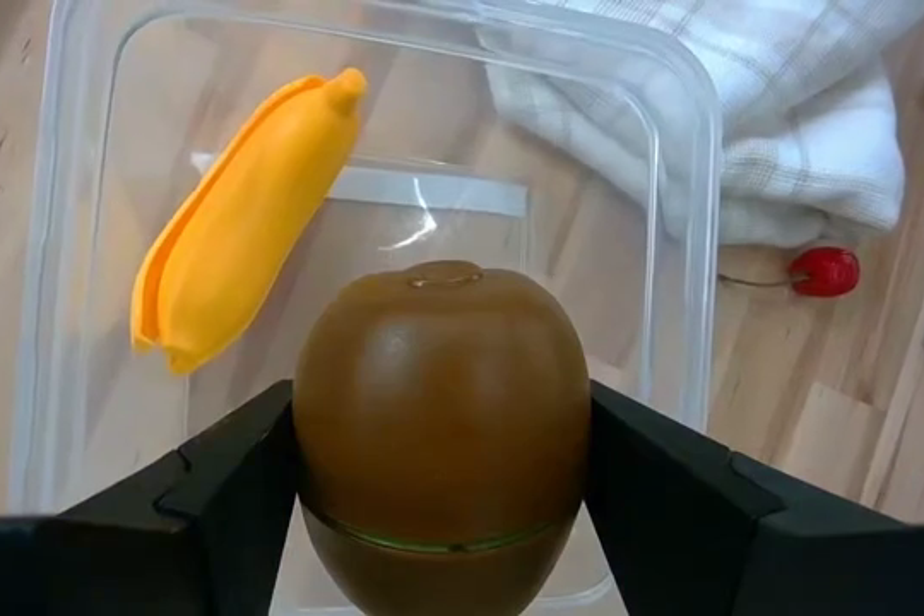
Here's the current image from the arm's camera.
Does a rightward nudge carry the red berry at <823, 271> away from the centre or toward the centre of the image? Away from the centre.
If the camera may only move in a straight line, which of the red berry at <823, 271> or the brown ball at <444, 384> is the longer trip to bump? The red berry.
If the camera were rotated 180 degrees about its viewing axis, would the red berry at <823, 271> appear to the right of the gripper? No.
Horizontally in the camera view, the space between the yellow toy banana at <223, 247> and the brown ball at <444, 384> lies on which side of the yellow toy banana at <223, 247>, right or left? Right.
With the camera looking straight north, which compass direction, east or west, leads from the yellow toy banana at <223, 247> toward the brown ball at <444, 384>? East.
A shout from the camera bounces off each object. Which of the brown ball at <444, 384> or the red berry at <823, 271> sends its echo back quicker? The brown ball.
